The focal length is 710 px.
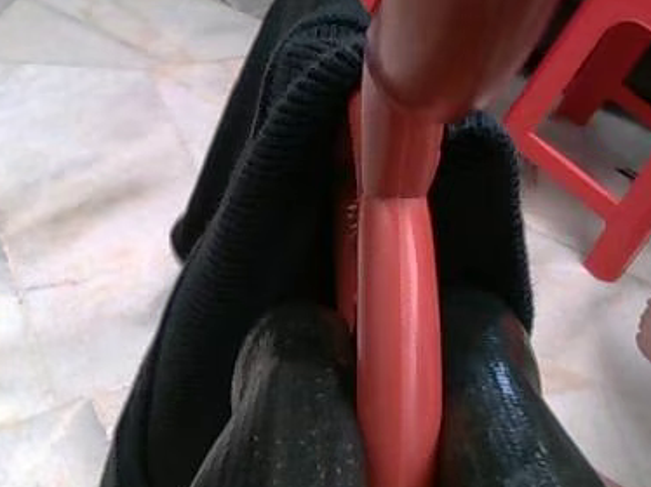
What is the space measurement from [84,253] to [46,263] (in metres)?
0.055

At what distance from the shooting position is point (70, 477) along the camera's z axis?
797 mm

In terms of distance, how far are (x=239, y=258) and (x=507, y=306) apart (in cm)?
3.7

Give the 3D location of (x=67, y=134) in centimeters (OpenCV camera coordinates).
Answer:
(-41.9, -17.6, 114.2)

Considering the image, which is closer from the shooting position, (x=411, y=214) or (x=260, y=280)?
(x=411, y=214)

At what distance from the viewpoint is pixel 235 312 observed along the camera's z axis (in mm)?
100

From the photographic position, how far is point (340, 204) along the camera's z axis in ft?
0.286

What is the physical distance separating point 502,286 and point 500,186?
14 millimetres

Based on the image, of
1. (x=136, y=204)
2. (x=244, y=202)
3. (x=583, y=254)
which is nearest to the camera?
(x=244, y=202)

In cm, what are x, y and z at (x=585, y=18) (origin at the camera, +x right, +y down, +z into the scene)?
(39.0, -33.7, 106.9)

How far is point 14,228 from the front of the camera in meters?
1.000

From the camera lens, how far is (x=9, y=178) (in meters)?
1.056

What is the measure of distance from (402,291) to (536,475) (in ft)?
0.068

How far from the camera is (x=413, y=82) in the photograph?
64 mm

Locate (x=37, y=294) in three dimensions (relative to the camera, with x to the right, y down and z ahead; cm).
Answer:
(-39.0, 7.0, 94.1)

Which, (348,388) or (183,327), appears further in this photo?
(183,327)

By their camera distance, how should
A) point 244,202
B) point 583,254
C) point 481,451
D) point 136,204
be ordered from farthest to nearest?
point 583,254 > point 136,204 > point 244,202 > point 481,451

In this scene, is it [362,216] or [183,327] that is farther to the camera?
[183,327]

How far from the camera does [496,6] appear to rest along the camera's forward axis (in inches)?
2.72

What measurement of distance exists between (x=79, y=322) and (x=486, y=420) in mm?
937

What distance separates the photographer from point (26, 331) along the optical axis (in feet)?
2.960

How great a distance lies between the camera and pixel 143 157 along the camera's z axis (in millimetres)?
1150

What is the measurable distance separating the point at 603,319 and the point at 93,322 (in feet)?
2.662
